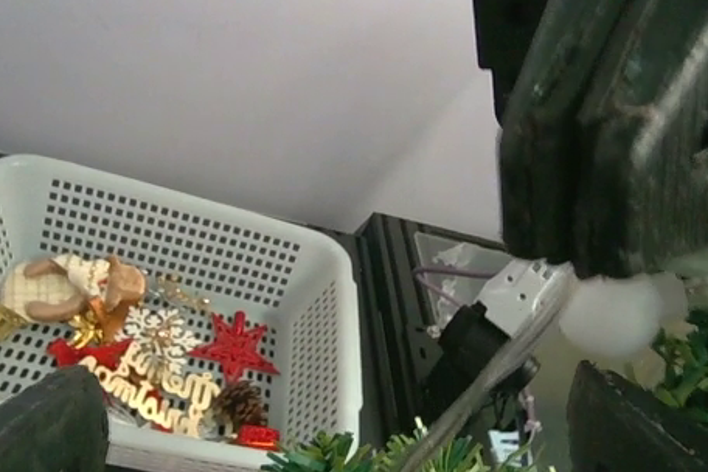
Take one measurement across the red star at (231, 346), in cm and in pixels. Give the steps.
Physical size ≈ 6.9 cm
Edge pixels: (192, 354), (260, 341)
Size in pixels = √((260 − 192)² + (354 − 341)²) = 69 px
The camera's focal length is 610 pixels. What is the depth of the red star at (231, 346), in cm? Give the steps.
Depth = focal length × physical size ÷ size in pixels = 610 × 6.9 ÷ 69 = 61.0 cm
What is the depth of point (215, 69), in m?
0.736
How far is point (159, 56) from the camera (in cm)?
72.2
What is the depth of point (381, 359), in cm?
67.2
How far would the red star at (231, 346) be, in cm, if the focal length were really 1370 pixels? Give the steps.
Depth = focal length × physical size ÷ size in pixels = 1370 × 6.9 ÷ 69 = 137.0 cm
